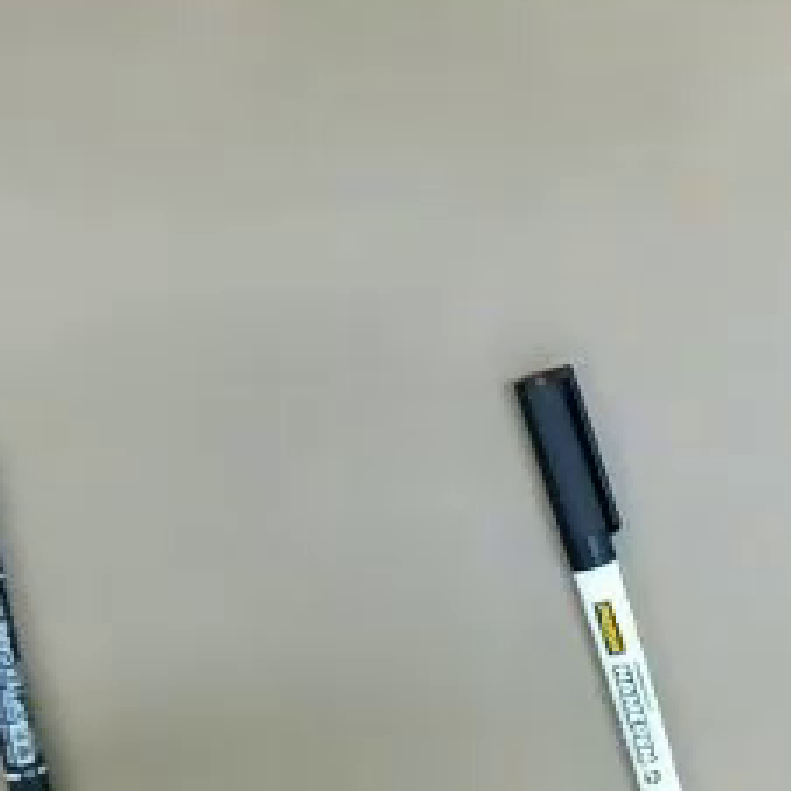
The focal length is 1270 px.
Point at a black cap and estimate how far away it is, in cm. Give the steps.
Position in the image: (565, 446)
Opposite edges: (542, 371), (601, 565)
Size in the image = sqrt((601 - 542)^2 + (565 - 371)^2) = 203 px
Physical size: about 5.1 cm
Depth = focal length * physical size / size in the image = 1270 * 5.1 / 203 = 31.9 cm
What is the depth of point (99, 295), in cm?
31.4
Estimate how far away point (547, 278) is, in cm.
31.2
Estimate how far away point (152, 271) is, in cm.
31.3
